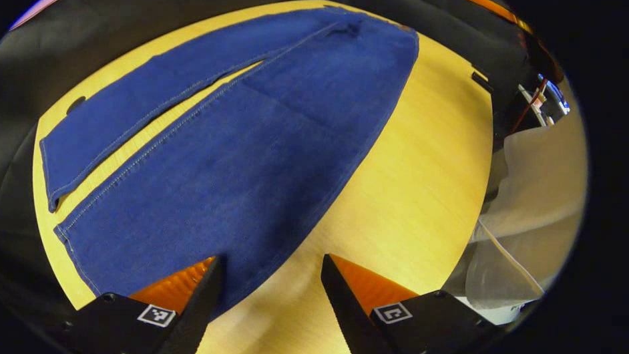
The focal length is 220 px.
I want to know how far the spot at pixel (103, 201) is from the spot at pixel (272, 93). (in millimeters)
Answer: That's roughly 234 mm.
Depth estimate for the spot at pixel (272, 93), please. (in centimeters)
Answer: Around 22.9 cm.
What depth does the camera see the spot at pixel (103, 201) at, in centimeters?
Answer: 13.2 cm from the camera.
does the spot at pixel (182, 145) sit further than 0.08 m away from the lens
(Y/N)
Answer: Y
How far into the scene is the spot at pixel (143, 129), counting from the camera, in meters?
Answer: Approximately 0.185 m.
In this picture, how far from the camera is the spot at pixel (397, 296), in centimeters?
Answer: It's roughly 9.0 cm from the lens.
